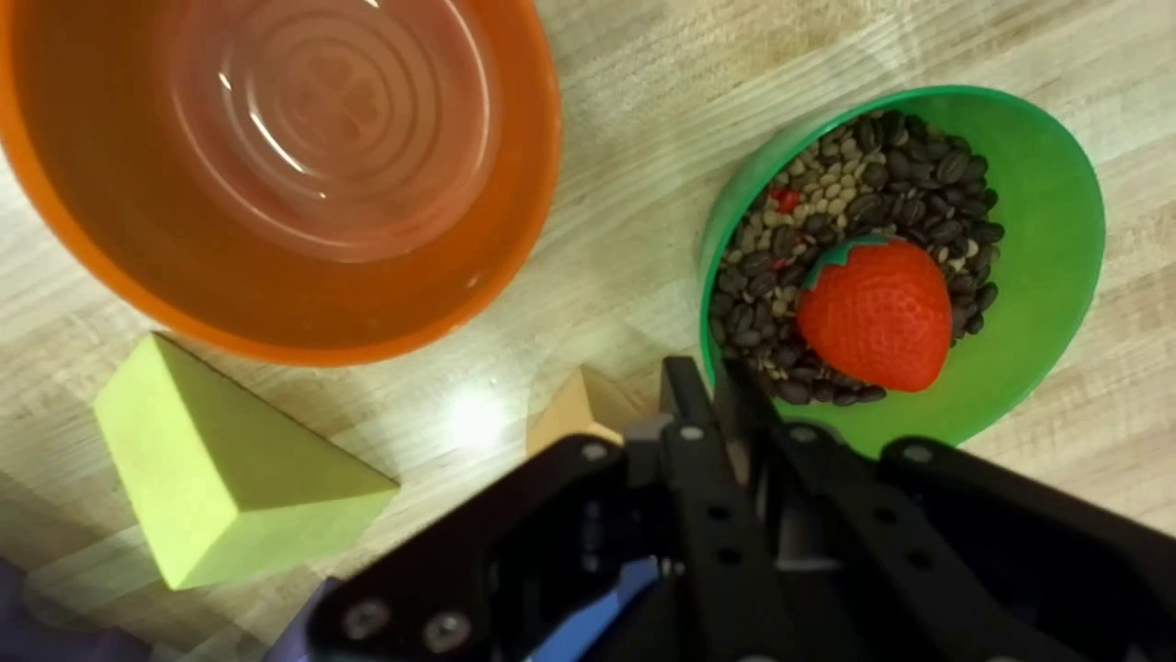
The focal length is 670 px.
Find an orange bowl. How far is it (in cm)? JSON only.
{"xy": [367, 313], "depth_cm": 19.2}
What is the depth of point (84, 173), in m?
0.161
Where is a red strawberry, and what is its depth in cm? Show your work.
Position in the image: (877, 317)
Endpoints: (849, 378), (911, 243)
Span in the image = sqrt((911 - 849)**2 + (378 - 243)**2) = 149 px
Real span ~ 4.4 cm
Depth = focal length * real span / span in the image = 670 * 4.4 / 149 = 19.8 cm
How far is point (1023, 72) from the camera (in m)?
0.220
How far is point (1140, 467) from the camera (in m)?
0.300
